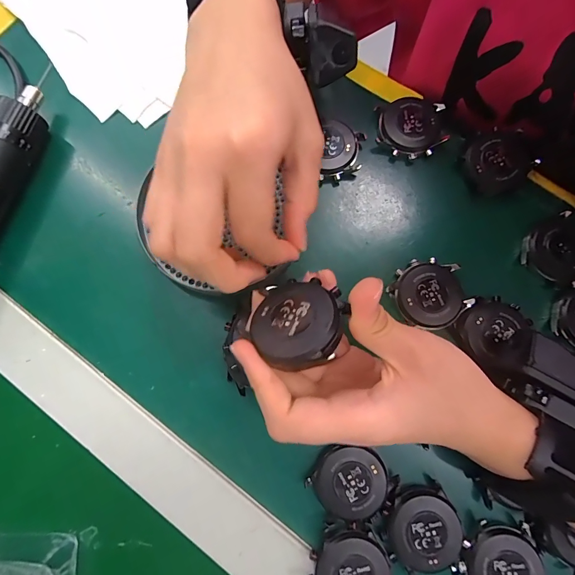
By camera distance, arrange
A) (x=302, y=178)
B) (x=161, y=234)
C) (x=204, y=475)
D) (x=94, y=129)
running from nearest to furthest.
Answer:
(x=161, y=234) → (x=302, y=178) → (x=204, y=475) → (x=94, y=129)

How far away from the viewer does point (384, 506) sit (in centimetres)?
21.8

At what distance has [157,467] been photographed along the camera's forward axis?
223 mm

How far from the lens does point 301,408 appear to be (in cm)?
15.8

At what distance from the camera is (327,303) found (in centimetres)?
16.5

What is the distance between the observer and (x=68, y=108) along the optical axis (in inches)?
10.88

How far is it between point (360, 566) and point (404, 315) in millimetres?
150

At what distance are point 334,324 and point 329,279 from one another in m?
0.037

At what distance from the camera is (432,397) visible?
16.0cm

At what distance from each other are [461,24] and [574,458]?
25.3cm

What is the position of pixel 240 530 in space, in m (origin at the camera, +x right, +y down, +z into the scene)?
(-0.029, 0.149, 0.218)

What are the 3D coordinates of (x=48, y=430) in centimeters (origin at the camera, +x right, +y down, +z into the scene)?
(-16.0, 9.6, 23.8)

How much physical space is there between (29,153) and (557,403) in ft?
1.208

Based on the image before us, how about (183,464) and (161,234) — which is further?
(183,464)

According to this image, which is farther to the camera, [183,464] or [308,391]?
[183,464]

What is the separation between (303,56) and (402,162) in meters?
0.105

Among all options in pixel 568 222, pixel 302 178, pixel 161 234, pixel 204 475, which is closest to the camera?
pixel 161 234

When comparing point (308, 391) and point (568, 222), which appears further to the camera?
point (568, 222)

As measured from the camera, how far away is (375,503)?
21.4 cm

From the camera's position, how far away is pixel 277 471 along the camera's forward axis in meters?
0.224

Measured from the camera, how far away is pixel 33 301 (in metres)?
0.249

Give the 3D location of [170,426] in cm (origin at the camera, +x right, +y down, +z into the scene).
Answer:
(-7.6, 9.0, 23.0)

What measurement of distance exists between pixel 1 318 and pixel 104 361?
3.10 inches
